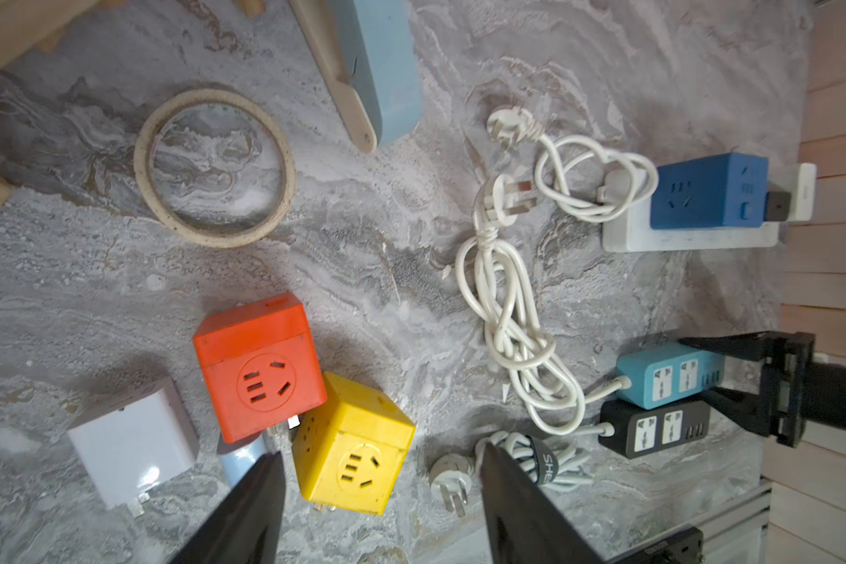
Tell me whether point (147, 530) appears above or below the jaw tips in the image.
below
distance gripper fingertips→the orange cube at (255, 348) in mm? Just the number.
110
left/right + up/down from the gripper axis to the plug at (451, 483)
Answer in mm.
57 right; 178 down
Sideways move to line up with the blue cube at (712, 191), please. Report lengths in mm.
292 right
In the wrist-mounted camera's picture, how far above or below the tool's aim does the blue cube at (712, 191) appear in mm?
20 up
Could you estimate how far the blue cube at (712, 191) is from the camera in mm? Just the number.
290
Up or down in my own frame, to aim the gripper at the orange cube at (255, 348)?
down
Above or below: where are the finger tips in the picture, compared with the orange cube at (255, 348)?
below
